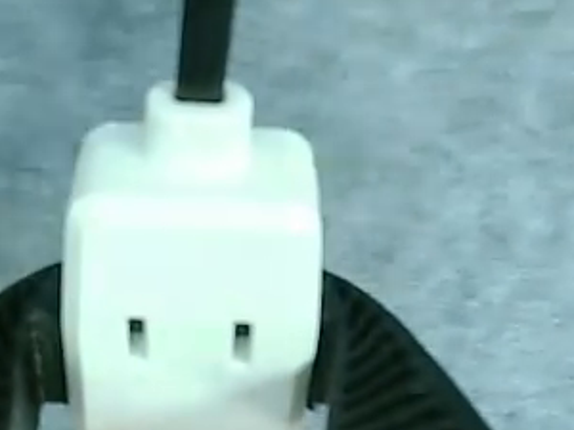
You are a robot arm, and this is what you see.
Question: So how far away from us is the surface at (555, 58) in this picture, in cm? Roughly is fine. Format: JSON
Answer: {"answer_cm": 13}

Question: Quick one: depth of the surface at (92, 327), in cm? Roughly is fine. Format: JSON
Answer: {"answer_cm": 11}

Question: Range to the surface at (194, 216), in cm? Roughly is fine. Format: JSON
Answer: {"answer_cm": 10}

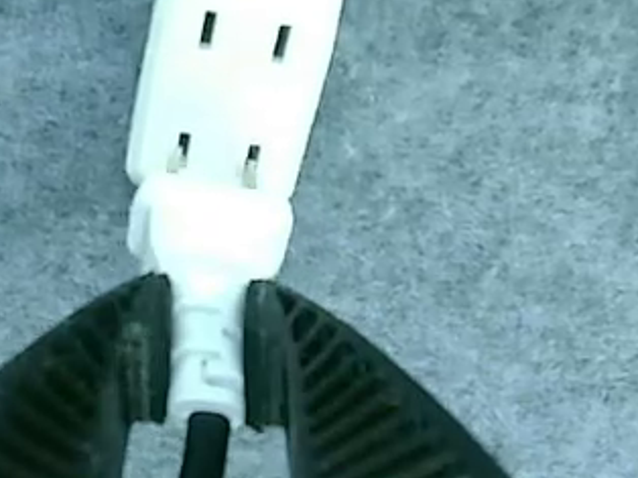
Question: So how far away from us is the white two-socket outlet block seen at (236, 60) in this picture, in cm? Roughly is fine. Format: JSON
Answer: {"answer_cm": 14}

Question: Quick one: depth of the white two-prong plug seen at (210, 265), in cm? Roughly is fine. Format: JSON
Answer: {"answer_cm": 14}

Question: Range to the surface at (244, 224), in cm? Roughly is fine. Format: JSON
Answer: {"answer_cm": 14}

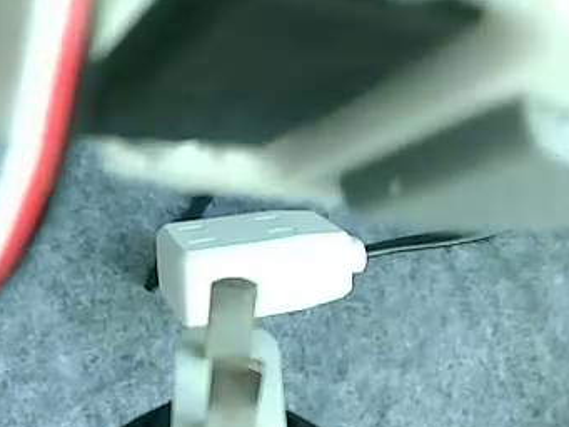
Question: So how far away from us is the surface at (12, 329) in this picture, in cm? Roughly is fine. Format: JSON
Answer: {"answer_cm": 21}

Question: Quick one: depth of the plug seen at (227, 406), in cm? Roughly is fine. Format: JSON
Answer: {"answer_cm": 10}

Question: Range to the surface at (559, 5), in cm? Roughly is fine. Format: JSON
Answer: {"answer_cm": 6}

